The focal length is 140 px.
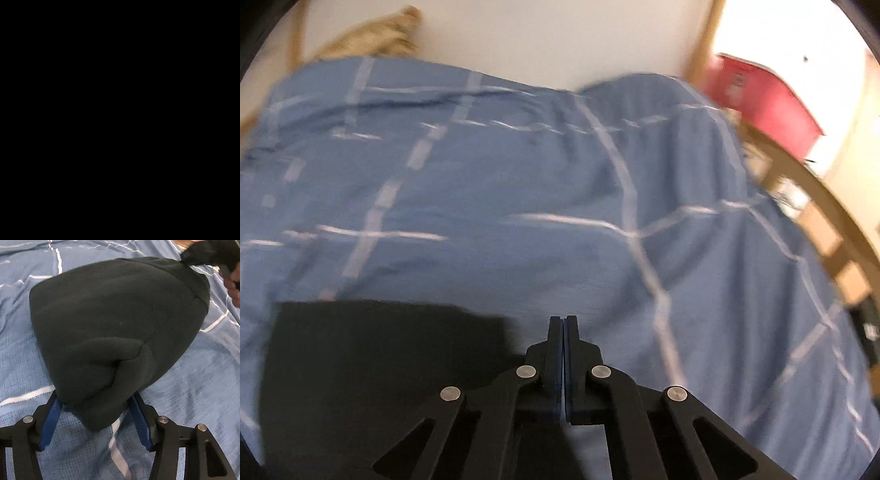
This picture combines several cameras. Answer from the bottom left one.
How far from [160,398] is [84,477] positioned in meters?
0.099

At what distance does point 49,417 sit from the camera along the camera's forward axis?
74 mm

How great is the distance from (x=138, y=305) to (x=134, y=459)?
0.429 feet

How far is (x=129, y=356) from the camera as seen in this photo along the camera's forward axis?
0.096 m

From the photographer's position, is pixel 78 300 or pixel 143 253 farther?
pixel 143 253

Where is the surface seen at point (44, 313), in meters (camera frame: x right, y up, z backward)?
(-0.075, 0.048, -0.123)

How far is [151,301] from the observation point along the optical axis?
0.122 metres

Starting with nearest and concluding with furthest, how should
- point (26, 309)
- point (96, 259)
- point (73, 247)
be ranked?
point (26, 309)
point (96, 259)
point (73, 247)

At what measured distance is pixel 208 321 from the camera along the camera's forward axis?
0.226 meters

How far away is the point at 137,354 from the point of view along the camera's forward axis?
9.8 cm

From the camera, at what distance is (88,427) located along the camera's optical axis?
98mm

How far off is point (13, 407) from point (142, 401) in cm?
11.6

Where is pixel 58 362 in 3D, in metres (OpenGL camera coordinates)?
(-0.046, -0.002, -0.097)

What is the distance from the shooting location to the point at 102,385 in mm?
95

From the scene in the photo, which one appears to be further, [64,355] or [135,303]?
[135,303]

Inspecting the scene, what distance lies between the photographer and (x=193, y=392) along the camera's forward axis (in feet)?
0.455

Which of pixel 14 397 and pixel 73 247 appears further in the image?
pixel 73 247

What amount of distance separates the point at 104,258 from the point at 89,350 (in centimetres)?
40.5

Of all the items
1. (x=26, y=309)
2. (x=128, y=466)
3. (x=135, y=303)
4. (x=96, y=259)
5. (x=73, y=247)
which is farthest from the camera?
(x=73, y=247)

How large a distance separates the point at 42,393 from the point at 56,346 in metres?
0.049

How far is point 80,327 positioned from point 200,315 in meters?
0.126

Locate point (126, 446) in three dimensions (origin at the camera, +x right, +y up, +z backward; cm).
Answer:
(0.8, -7.0, -9.8)

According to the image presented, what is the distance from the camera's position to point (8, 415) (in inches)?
3.66
